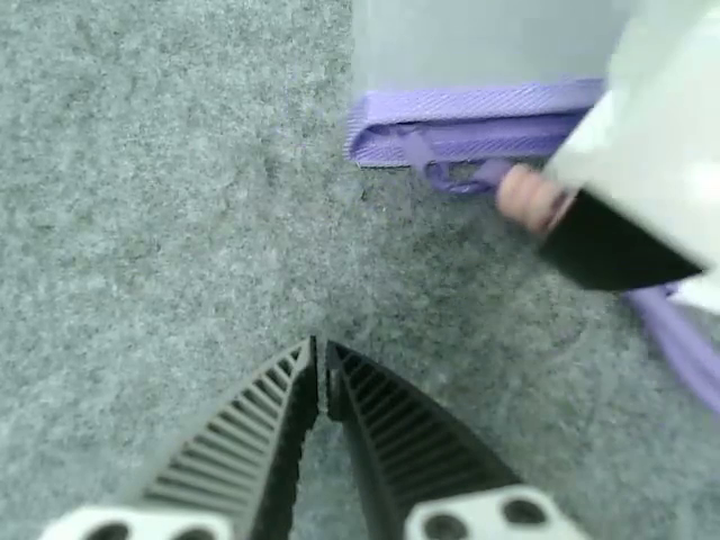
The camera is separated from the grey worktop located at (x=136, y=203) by 16.7 cm.
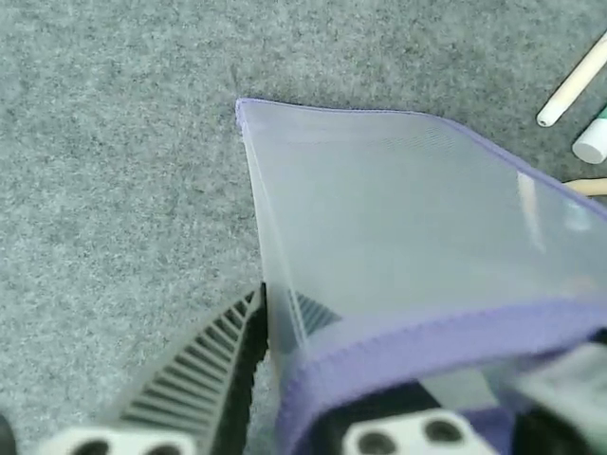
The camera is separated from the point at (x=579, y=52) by 28.4 cm.
